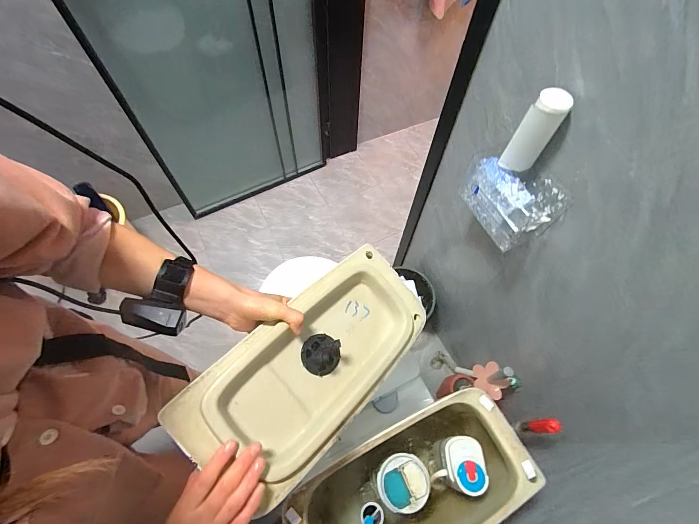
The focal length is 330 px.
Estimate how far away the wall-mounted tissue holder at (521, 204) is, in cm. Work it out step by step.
Edges: (482, 158), (542, 233)
Real size ≈ 18.8 cm
Apparent size = √((542 − 482)² + (233 − 158)²) = 96 px
Distance = focal length × real size ÷ apparent size = 330 × 18.8 ÷ 96 = 64.6 cm
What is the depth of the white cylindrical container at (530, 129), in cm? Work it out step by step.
Edges: (563, 89), (508, 170)
Real size ≈ 16.2 cm
Apparent size = √((563 − 508)² + (170 − 89)²) = 98 px
Distance = focal length × real size ÷ apparent size = 330 × 16.2 ÷ 98 = 54.6 cm
